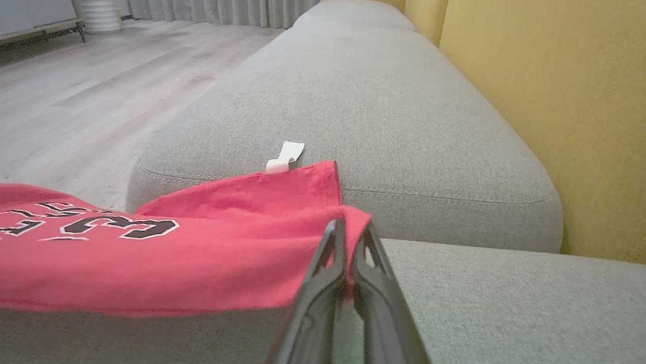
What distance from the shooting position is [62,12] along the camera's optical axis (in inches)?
87.86

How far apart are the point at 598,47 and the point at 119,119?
1.472 meters

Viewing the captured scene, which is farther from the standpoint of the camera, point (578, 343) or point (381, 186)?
point (381, 186)

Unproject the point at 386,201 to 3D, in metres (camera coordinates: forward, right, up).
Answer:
(0.335, 0.069, -0.022)

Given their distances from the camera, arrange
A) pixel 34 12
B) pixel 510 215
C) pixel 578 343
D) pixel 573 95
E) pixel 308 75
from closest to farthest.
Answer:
1. pixel 578 343
2. pixel 510 215
3. pixel 573 95
4. pixel 308 75
5. pixel 34 12

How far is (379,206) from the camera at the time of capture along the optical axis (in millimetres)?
335

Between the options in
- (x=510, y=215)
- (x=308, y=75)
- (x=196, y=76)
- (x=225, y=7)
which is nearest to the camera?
(x=510, y=215)

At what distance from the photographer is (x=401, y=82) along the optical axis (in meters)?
0.559

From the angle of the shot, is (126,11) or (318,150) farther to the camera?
(126,11)

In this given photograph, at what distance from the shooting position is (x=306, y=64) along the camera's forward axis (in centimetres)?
62.1

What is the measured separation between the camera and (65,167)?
98.7 cm

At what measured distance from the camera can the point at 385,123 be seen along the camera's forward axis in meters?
0.415

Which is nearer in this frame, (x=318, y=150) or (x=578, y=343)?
(x=578, y=343)

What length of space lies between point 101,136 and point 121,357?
49.69 inches

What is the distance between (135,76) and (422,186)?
6.194ft

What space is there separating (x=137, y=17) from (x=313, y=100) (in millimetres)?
3837

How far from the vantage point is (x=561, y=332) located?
0.157 metres

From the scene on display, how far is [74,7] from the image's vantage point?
2.323 metres

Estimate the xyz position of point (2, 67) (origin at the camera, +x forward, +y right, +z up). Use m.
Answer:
(1.869, -1.844, 0.661)

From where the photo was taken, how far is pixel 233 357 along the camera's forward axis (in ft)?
0.461

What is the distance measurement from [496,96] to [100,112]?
1452 mm

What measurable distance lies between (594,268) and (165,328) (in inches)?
11.69

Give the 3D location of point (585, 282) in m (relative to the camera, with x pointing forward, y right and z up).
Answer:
(0.199, 0.186, -0.071)
